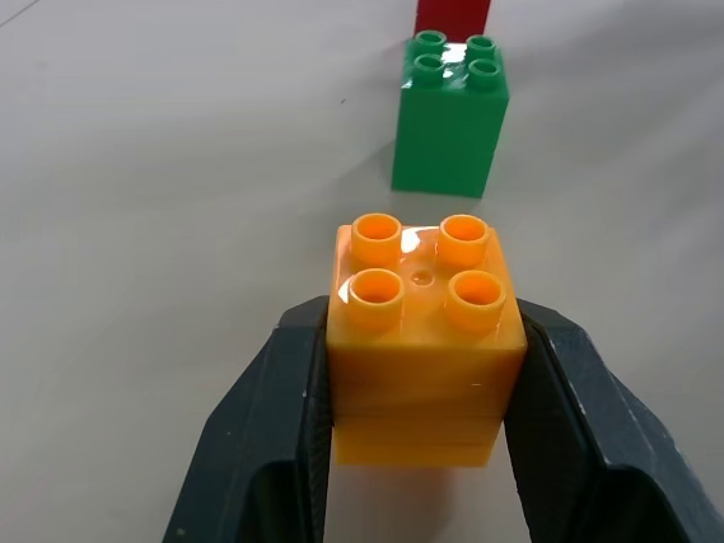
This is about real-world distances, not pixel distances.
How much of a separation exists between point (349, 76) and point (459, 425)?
182 mm

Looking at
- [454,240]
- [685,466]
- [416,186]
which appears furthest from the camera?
[416,186]

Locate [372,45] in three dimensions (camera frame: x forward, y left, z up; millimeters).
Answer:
(248, -5, 112)

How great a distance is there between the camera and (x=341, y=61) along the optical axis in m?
0.237

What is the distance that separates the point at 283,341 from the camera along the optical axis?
0.252 ft

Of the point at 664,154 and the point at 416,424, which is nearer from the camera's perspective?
the point at 416,424

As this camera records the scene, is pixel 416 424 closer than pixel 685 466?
No

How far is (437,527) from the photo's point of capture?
8.6 centimetres

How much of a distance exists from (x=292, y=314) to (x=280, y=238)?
0.245 feet

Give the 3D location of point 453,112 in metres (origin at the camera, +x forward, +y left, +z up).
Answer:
(0.154, -0.028, 0.049)

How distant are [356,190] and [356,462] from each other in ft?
0.349

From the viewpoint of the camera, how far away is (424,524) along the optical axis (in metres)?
0.087

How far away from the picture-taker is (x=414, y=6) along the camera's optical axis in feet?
0.919

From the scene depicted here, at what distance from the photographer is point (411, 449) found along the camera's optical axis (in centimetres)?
9.5

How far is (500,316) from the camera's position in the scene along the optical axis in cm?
7.8

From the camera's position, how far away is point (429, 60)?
0.508ft

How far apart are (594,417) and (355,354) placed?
0.115 feet

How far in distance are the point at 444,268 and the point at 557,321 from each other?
2.1cm

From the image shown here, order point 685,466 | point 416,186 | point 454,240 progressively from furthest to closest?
1. point 416,186
2. point 454,240
3. point 685,466

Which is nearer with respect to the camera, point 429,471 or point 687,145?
point 429,471

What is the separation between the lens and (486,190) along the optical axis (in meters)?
0.174

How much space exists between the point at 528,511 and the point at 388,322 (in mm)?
38

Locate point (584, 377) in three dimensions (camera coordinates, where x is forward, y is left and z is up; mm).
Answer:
(66, -30, -14)
